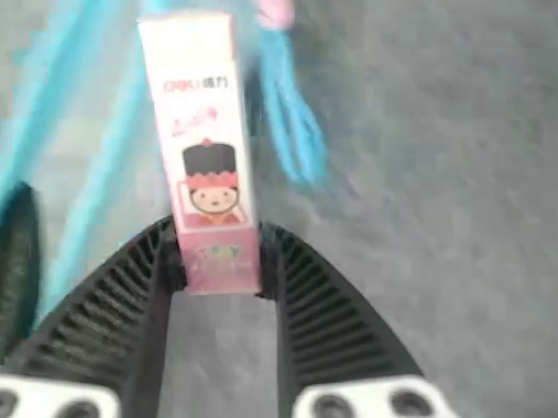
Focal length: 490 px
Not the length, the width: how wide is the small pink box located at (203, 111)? about 20 millimetres
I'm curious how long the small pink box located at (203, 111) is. about 67 millimetres
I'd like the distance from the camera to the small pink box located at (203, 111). about 111 millimetres
